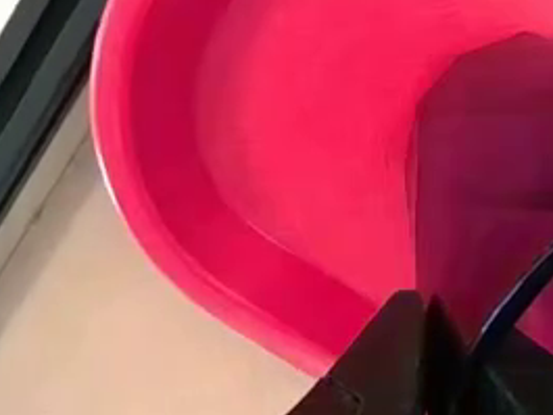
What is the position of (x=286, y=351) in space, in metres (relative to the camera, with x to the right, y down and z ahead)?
(0.004, 0.042, 0.200)

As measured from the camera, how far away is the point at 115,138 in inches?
7.73

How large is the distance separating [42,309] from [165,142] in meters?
0.079

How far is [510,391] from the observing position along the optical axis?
6.8 centimetres

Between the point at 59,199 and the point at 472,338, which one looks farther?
the point at 59,199

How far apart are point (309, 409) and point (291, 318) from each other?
0.137 meters

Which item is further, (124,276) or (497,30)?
(124,276)

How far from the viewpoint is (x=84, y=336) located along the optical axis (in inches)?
9.47

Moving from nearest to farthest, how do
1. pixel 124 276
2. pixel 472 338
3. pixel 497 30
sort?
pixel 472 338 < pixel 497 30 < pixel 124 276

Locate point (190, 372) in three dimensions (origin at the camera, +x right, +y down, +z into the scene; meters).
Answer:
(-0.028, 0.057, 0.239)

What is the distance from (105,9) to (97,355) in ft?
0.383

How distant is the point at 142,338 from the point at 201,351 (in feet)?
0.066

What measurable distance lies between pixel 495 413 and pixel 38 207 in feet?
0.614

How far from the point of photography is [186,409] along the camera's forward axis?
0.244 metres

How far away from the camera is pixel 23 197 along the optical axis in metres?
0.226

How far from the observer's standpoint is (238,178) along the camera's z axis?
0.701ft

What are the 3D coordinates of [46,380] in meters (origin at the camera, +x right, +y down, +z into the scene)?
(-0.078, 0.060, 0.248)

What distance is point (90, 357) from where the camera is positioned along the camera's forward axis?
0.796 feet

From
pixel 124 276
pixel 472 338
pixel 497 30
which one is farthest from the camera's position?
pixel 124 276

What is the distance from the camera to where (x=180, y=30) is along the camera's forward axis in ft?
0.633

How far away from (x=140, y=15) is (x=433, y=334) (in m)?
0.128

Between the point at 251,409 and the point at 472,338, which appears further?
the point at 251,409

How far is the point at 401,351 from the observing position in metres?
0.080
